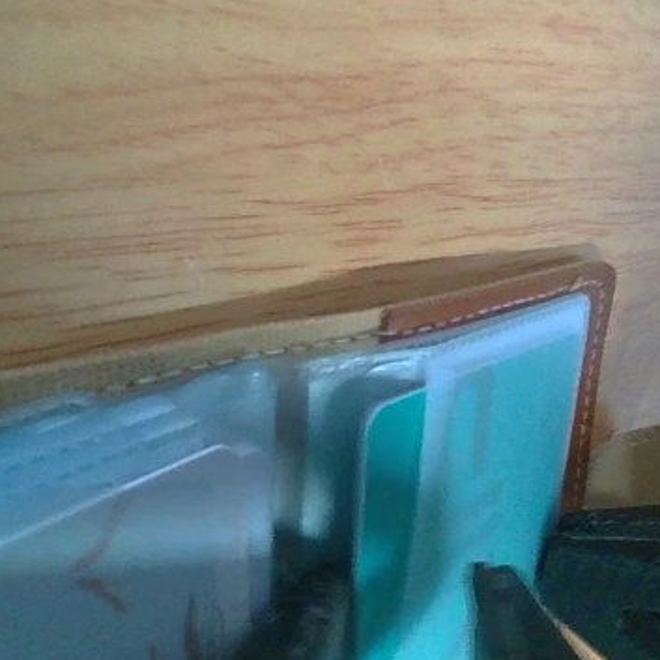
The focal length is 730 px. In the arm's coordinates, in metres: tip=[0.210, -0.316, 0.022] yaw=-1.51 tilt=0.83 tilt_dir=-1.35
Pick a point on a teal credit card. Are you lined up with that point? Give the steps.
Teal credit card: pixel (462, 457)
Where the gripper would land if it went straight down: (389, 593)
Gap right in the image: about 0.016 m
Gap up in the image: about 0.014 m
Image right, in the arm's axes = (cos(yaw), sin(yaw)) = (cos(-1.51), sin(-1.51)) = (0.061, -0.998)
Image up, in the arm's axes = (-sin(yaw), cos(yaw)) = (0.998, 0.061)
Move = gap right * image right + gap up * image up = 0.016 * (0.061, -0.998) + 0.014 * (0.998, 0.061) = (0.015, -0.015) m
New position = tip + move = (0.210, -0.316) + (0.015, -0.015) = (0.225, -0.331) m
Distance to move = sqrt(0.015^2 + (-0.015)^2) = 0.021 m
Lined up (within 0.02 m)? 0.021 >= 0.02, so no
